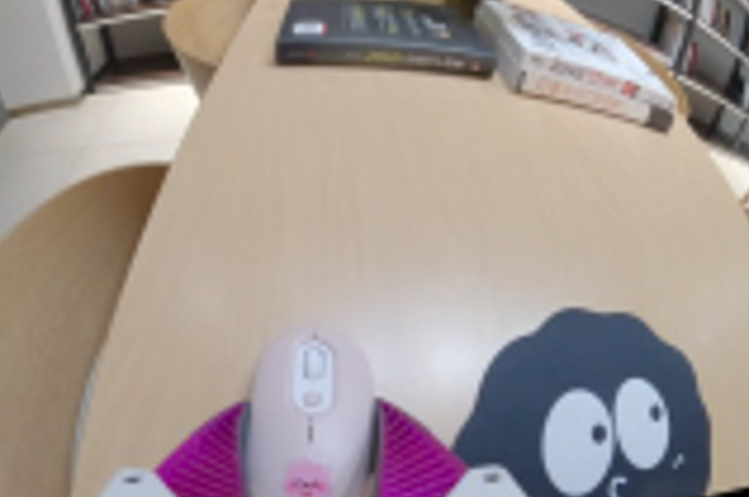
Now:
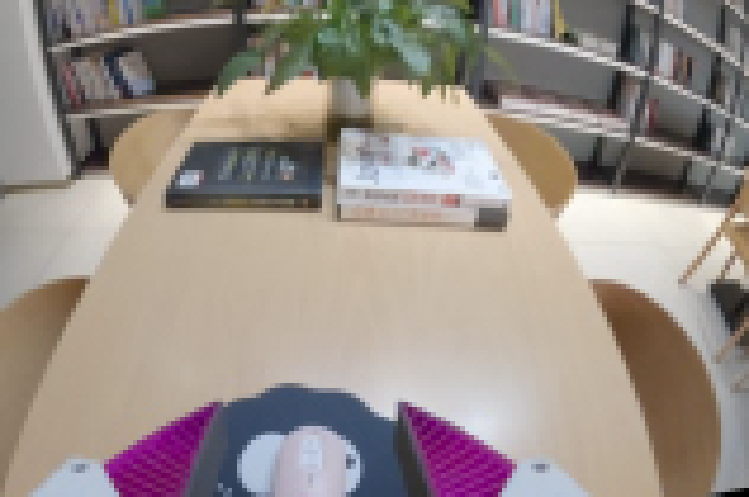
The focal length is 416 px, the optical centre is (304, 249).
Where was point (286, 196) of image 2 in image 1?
[454, 56]
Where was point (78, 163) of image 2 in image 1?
[90, 76]
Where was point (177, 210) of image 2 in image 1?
[296, 68]
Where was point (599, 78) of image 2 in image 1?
[644, 12]
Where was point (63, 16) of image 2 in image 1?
out of view
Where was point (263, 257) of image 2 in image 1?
[451, 128]
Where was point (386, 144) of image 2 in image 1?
[538, 20]
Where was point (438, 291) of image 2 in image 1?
[652, 190]
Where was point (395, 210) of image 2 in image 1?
[579, 91]
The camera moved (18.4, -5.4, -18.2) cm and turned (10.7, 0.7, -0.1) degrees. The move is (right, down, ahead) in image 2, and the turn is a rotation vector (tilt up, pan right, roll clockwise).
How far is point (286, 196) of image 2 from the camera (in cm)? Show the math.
In image 1: (454, 56)
Lens distortion: too large to triangulate
Depth by eye: about 61.4 cm
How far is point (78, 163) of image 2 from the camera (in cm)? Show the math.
In image 1: (90, 76)
Lens distortion: too large to triangulate
Depth by eye: about 223.1 cm
